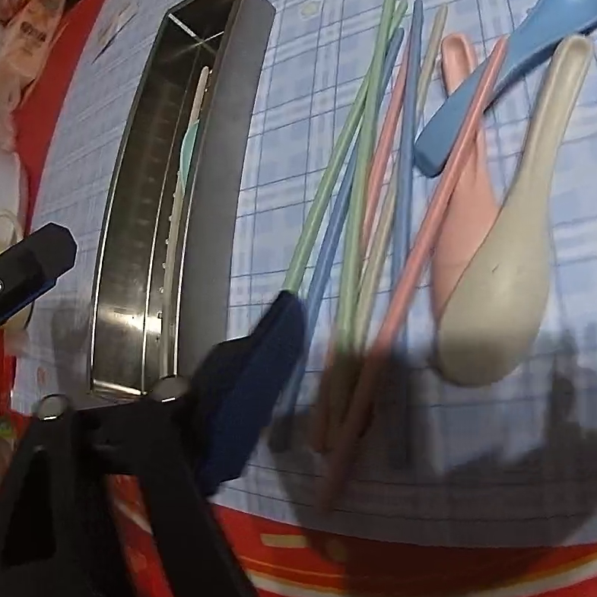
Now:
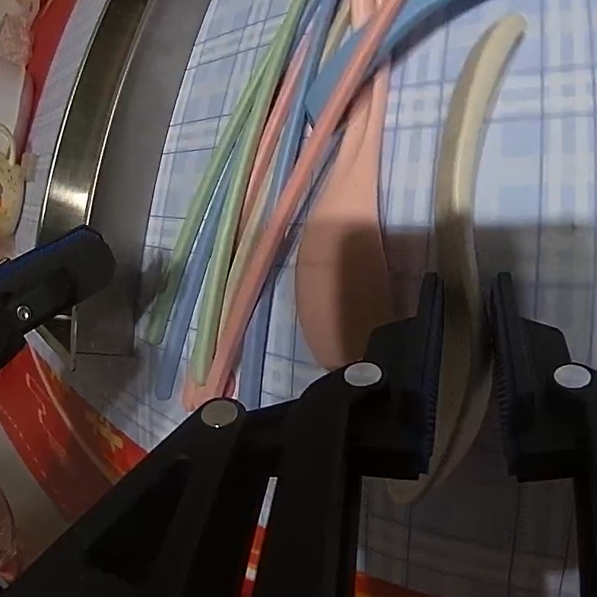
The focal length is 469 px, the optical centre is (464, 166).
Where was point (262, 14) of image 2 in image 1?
[331, 81]
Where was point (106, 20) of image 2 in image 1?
[145, 95]
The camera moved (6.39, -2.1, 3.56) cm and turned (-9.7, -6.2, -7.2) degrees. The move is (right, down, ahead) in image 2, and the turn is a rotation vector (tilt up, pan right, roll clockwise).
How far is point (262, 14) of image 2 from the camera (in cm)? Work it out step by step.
In image 1: (331, 81)
Lens distortion: too large to triangulate
Estimated depth ≈ 21.4 cm
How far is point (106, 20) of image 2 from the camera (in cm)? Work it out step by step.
In image 1: (145, 95)
Lens distortion: too large to triangulate
Estimated depth ≈ 24.1 cm
